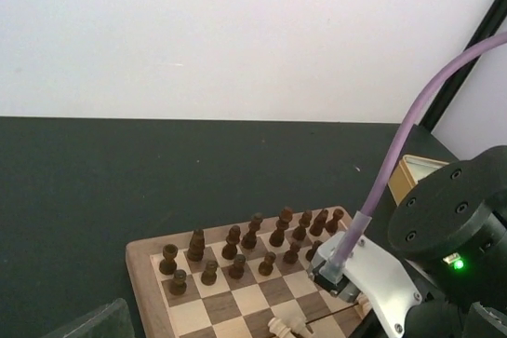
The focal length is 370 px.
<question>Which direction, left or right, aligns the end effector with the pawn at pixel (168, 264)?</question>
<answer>Left.</answer>
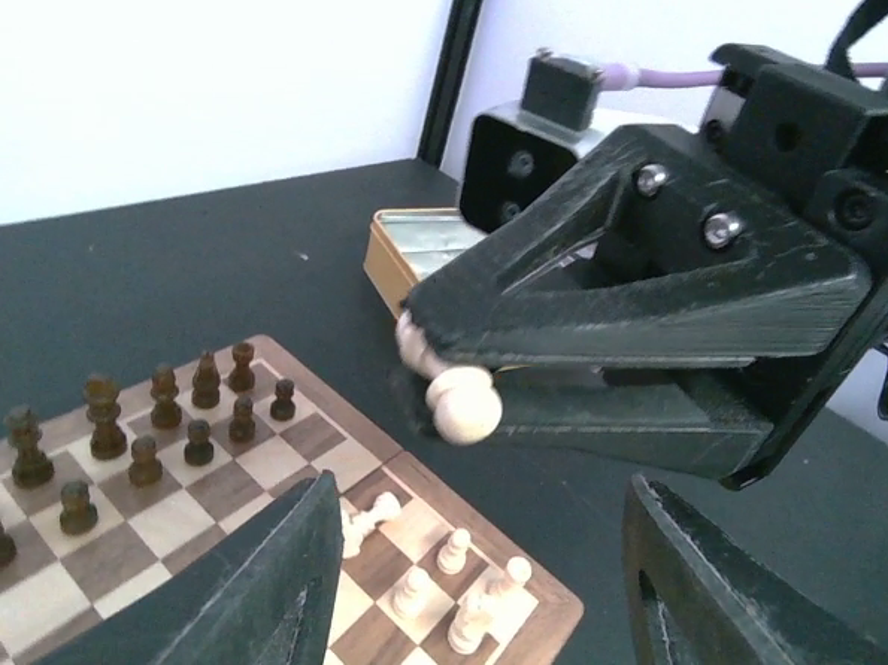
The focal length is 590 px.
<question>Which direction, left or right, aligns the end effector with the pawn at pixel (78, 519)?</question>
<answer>Left.</answer>
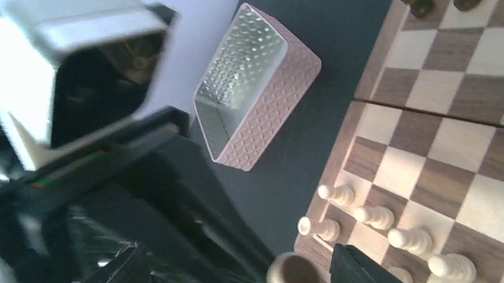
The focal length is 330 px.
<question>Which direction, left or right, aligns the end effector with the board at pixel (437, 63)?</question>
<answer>Right.</answer>
